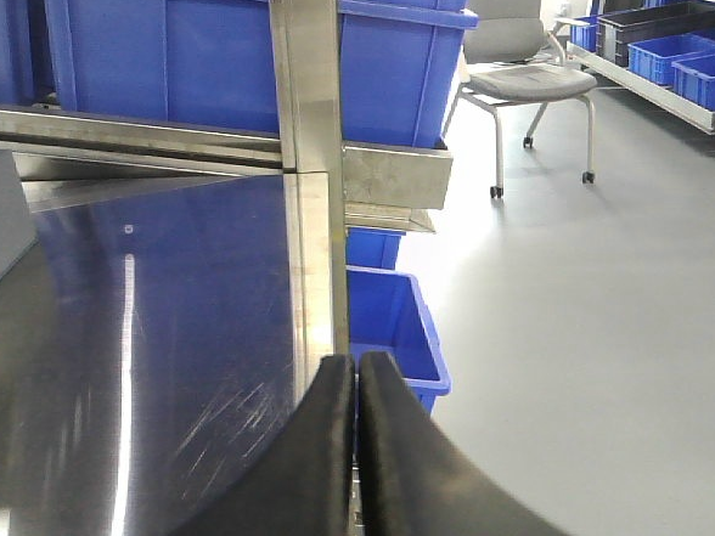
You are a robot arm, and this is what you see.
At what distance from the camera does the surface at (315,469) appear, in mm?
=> 77mm
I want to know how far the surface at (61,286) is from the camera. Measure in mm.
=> 442mm
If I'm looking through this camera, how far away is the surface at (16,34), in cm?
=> 66.3cm
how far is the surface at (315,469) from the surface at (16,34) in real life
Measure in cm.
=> 75.1cm
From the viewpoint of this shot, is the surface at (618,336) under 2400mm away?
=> Yes
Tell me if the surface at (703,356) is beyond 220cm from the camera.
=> No
